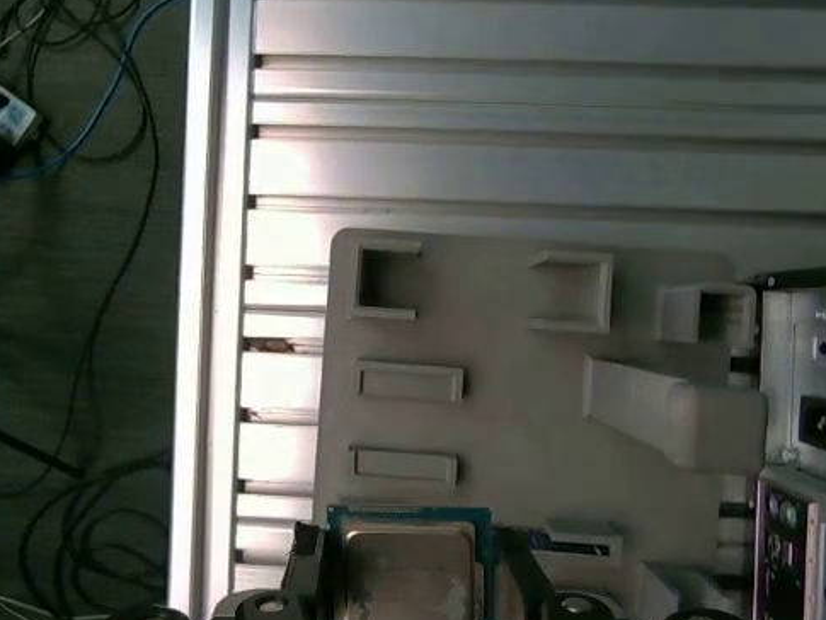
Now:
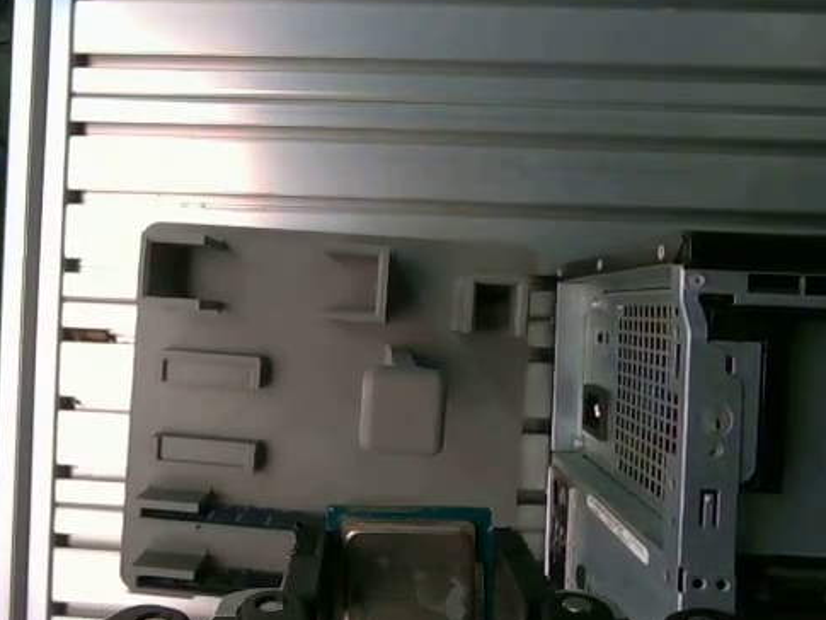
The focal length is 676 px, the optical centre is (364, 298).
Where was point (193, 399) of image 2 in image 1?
[386, 411]
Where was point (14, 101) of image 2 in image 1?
[192, 103]
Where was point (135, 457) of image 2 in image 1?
[324, 471]
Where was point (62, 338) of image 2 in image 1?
[242, 347]
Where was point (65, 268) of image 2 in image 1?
[245, 275]
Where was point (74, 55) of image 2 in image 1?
[253, 56]
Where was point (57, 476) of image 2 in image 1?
[237, 489]
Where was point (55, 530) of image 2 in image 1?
[235, 545]
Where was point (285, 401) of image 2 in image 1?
[483, 413]
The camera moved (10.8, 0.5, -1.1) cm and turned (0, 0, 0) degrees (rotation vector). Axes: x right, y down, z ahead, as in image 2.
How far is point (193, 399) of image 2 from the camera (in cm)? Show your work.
Match in image 1: (386, 411)
Lens distortion: small
With the camera's turn undone = (386, 411) rotated by (0, 0, 0) degrees = (386, 411)
Shift in x = 386 − 193 = 193 px
Pixels from centre = 386 − 364 = 22 px
Depth = (focal length × move right − pixels from centre × move ahead) / shift = (676 × 10.8 − 22 × (-1.1)) / 193 = (7300.8 − (-24.2)) / 193 = 7325 / 193 = 38.0 cm
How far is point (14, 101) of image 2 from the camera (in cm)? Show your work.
Match in image 1: (192, 103)
Lens distortion: small
With the camera's turn undone = (192, 103) rotated by (0, 0, 0) degrees = (192, 103)
Shift in x = 192 − 14 = 178 px
Pixels from centre = 192 − 364 = -172 px
Depth = (focal length × move right − pixels from centre × move ahead) / shift = (676 × 10.8 − (-172) × (-1.1)) / 178 = (7300.8 − 189.2) / 178 = 7111.6 / 178 = 40.0 cm
